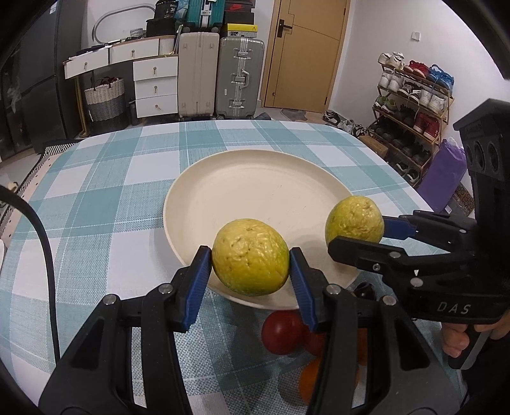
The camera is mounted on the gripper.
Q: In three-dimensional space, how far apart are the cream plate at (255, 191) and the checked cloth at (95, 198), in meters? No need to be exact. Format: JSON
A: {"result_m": 0.23}
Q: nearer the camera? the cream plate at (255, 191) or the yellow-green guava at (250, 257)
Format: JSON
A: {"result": "yellow-green guava"}
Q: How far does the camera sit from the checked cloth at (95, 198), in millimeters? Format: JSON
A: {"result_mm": 211}
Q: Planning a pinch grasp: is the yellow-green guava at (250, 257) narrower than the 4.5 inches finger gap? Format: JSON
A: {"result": true}
